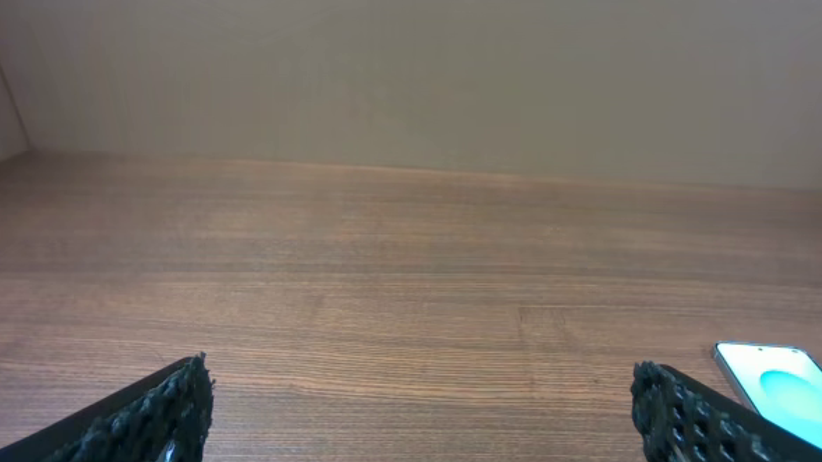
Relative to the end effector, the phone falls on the right.
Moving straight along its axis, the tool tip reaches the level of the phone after 0.165 m.
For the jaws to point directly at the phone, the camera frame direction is down.
